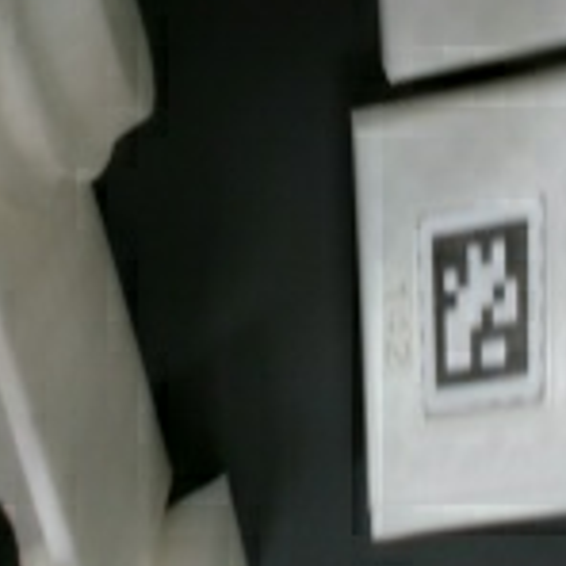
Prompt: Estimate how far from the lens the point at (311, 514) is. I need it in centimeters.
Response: Around 15.4 cm

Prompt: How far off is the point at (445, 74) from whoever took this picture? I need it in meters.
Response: Around 0.126 m

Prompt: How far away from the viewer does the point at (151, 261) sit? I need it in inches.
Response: Around 5.6 in

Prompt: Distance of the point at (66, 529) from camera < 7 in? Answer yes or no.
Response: Yes

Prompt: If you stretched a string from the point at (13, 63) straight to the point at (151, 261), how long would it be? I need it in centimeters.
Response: Around 5.1 cm

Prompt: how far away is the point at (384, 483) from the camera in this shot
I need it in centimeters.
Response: Around 13.6 cm

